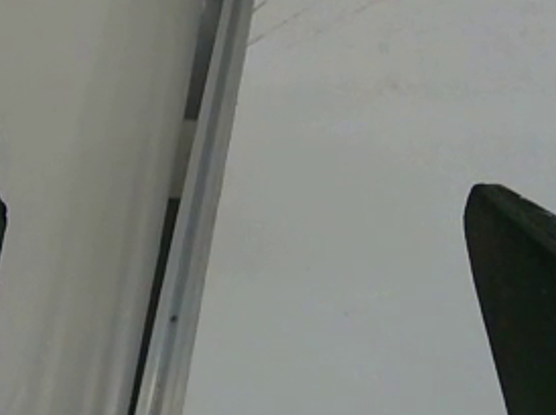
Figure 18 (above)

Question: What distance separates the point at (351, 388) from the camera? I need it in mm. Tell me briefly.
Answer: 515 mm from the camera.

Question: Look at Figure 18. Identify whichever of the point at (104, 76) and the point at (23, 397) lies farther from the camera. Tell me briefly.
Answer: The point at (104, 76) is further.

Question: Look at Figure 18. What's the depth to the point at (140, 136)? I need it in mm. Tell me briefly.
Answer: Looks like 630 mm.

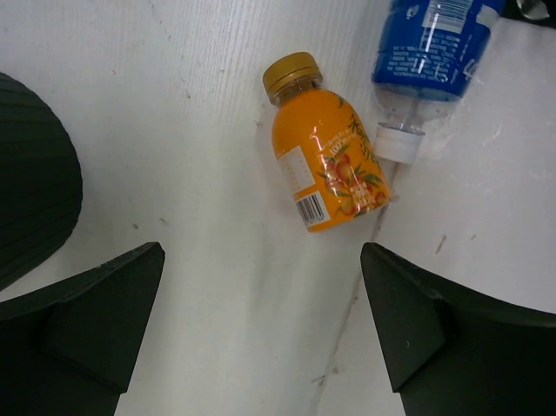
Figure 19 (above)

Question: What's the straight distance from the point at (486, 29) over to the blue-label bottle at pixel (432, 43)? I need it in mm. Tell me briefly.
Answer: Straight line: 33 mm.

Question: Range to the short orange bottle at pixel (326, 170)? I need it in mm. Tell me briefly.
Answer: Roughly 212 mm.

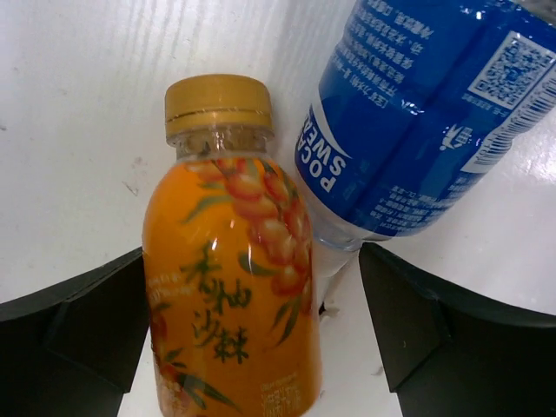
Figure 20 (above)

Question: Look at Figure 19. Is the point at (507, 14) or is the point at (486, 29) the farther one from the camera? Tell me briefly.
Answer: The point at (507, 14) is more distant.

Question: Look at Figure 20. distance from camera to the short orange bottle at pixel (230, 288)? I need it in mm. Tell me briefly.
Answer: I'd say 99 mm.

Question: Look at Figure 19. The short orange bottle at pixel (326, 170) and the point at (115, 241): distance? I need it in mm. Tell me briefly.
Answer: I get 211 mm.

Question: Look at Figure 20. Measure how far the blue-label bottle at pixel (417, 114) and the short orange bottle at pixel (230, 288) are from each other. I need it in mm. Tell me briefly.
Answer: ~71 mm

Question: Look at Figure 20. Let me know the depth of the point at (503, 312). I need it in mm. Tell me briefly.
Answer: 73 mm or so.

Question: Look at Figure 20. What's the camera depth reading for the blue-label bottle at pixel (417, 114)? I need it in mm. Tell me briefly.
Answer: Depth: 92 mm.

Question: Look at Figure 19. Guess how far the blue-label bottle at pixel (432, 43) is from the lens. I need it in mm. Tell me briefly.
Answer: I'd say 194 mm.

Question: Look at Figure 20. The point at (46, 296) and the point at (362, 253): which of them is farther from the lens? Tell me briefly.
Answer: The point at (362, 253), by depth.

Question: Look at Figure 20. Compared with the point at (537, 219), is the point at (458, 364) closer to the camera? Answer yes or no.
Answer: Yes

